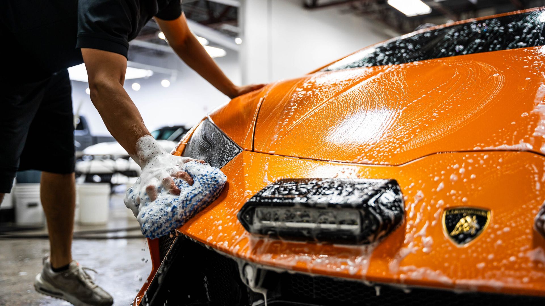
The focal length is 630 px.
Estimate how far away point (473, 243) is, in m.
0.958
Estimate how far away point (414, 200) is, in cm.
102.9
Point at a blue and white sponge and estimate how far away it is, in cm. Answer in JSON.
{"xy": [181, 203], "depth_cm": 117.4}
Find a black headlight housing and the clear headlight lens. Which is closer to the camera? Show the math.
Black headlight housing: at (326, 209), depth ≈ 100.4 cm
Clear headlight lens: at (211, 145), depth ≈ 140.1 cm
Compare the depths: 100.4 < 140.1
Answer: black headlight housing
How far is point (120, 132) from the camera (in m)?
1.329
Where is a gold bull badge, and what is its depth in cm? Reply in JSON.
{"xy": [464, 223], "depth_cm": 98.0}
